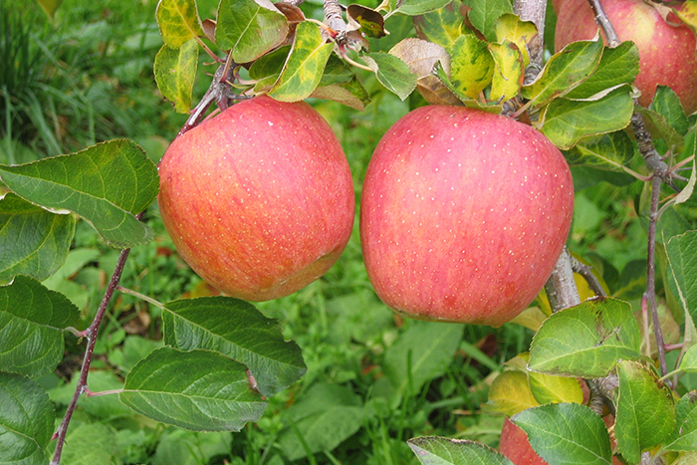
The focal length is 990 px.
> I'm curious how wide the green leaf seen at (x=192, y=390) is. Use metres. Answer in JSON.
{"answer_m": 0.031}
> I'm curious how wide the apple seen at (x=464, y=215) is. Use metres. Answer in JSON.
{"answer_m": 0.082}
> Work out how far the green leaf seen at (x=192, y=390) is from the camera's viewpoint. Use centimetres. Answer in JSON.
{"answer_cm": 39.7}
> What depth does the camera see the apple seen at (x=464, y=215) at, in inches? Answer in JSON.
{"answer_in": 15.2}
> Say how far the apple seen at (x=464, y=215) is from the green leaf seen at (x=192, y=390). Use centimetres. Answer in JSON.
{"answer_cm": 12.8}
